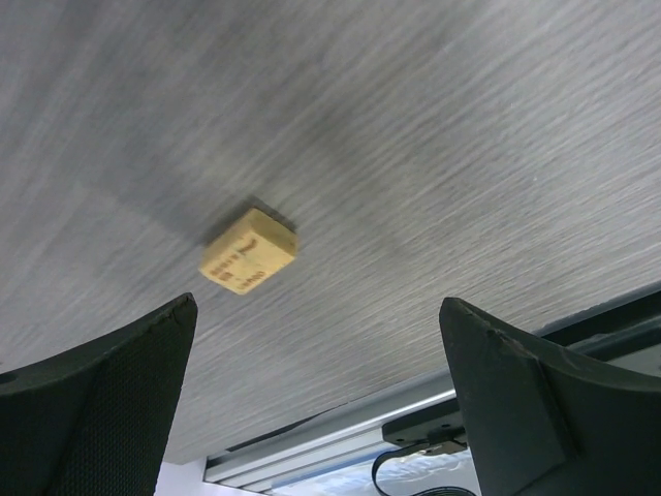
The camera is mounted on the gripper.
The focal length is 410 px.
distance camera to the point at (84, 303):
18.7 cm
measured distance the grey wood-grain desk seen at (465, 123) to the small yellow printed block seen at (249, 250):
8.3 cm
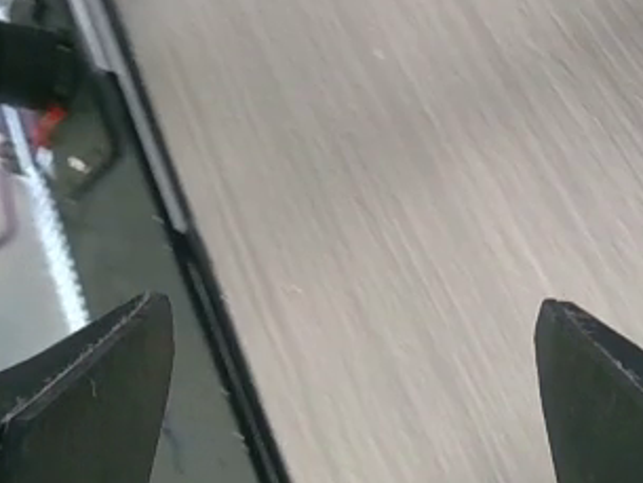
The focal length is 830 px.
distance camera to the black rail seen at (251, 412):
52.3 cm
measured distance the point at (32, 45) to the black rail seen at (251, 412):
31.0 cm
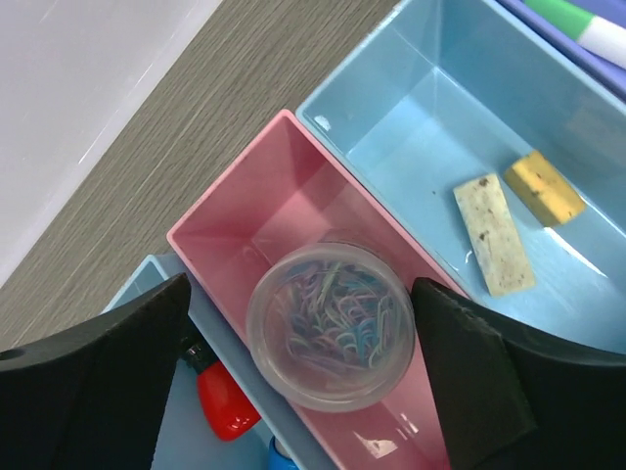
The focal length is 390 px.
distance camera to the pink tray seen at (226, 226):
18.5 cm
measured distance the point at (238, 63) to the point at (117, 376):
20.2 cm
